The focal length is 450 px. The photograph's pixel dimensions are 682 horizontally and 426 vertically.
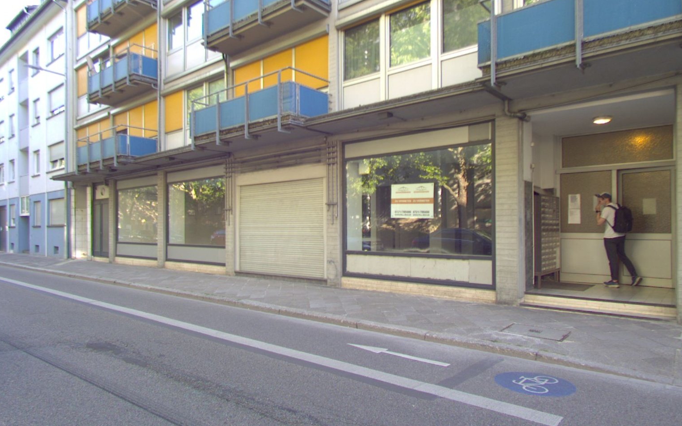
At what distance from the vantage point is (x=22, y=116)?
26629mm

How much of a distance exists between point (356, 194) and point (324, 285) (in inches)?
89.7

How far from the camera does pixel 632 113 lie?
821 cm

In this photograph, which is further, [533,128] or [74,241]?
[74,241]

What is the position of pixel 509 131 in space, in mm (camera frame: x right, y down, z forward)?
(2964, -1395, 8027)

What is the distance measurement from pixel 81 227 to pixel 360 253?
1657 cm

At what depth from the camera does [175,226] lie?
619 inches

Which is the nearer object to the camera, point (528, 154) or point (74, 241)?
point (528, 154)

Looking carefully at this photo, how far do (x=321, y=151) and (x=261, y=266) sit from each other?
3.62 meters

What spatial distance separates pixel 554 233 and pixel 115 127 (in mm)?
16623

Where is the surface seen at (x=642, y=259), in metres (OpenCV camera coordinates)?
(5.88, 0.88, 8.99)

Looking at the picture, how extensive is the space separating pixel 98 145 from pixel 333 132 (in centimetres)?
1007

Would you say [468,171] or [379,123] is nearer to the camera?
[379,123]

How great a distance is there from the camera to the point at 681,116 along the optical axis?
24.0 ft

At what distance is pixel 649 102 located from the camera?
7.45 m

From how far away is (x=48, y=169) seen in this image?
22967mm

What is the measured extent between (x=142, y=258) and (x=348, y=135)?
10.4 meters

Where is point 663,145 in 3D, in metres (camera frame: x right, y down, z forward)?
(6.07, -1.24, 8.75)

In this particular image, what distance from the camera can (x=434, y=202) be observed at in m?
9.01

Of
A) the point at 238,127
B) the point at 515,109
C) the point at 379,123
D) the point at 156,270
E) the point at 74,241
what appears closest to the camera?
the point at 515,109

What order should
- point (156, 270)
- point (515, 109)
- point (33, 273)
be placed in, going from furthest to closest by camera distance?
1. point (33, 273)
2. point (156, 270)
3. point (515, 109)

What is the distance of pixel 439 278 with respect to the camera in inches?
351

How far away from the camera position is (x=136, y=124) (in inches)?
666
